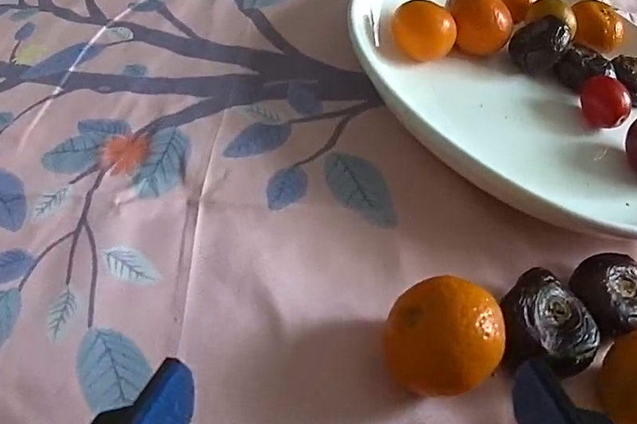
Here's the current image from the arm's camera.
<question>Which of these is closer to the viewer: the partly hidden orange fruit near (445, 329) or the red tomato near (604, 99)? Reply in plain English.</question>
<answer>Looking at the partly hidden orange fruit near (445, 329) and the red tomato near (604, 99), the camera sits closer to the partly hidden orange fruit.</answer>
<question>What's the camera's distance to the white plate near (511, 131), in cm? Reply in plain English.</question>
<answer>The camera sees the white plate near (511, 131) at a depth of 24.3 centimeters.</answer>
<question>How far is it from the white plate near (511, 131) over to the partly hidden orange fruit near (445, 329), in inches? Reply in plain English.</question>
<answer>The direct distance between the white plate near (511, 131) and the partly hidden orange fruit near (445, 329) works out to 5.5 inches.</answer>
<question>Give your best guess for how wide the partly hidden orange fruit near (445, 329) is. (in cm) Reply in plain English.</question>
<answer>The real-world width of the partly hidden orange fruit near (445, 329) is close to 3.9 centimeters.</answer>
